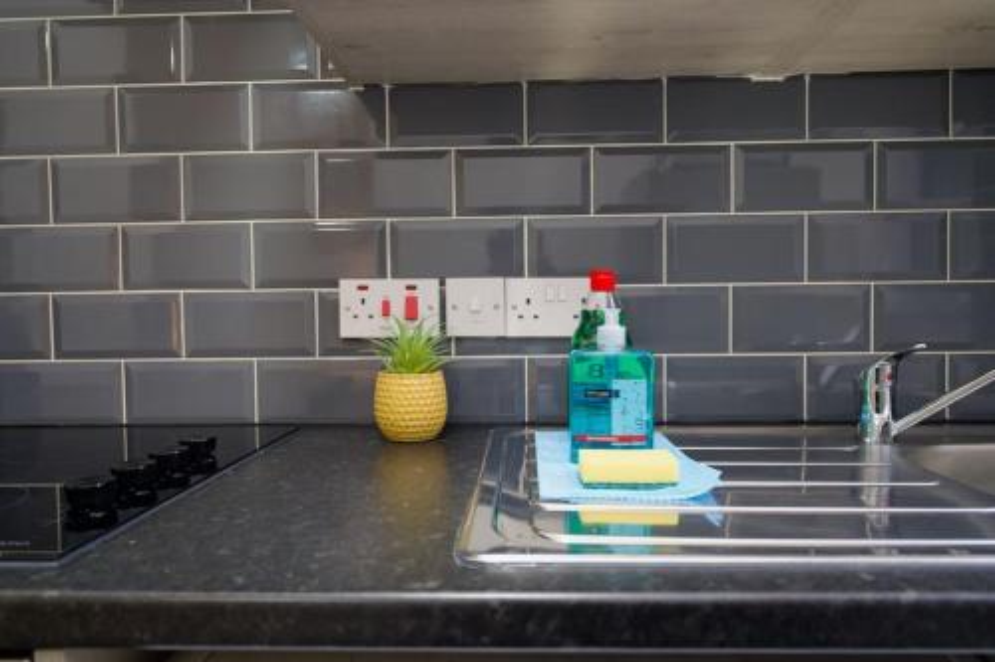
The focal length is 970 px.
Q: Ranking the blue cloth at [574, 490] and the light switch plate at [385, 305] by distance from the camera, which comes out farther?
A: The light switch plate
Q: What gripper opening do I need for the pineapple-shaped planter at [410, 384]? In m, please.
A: 0.090 metres
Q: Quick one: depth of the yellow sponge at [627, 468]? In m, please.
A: 1.041 metres
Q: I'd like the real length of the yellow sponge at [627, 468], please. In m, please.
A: 0.109 metres
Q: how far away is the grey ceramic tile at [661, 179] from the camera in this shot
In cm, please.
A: 138.1 centimetres
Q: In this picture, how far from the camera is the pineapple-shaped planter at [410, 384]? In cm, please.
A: 128.2 centimetres
